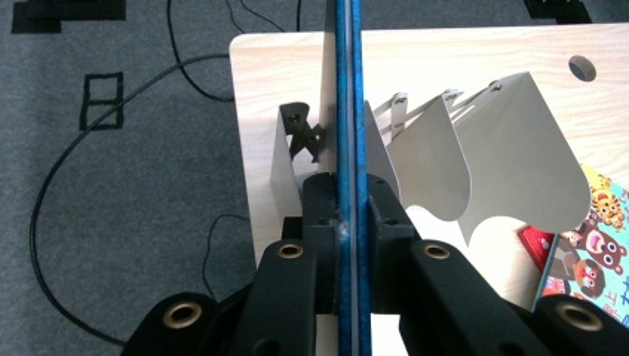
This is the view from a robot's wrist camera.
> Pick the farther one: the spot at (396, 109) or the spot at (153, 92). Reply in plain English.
That's the spot at (153, 92).
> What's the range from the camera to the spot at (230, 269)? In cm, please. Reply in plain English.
About 94.4 cm from the camera.
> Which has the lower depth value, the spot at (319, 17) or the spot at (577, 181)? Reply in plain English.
The spot at (577, 181).
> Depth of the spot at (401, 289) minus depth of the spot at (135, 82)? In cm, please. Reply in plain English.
Something like -98.6 cm.
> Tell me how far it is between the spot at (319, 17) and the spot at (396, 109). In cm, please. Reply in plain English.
~115.8 cm
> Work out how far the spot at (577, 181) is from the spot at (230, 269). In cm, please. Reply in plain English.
Estimated: 87.1 cm.
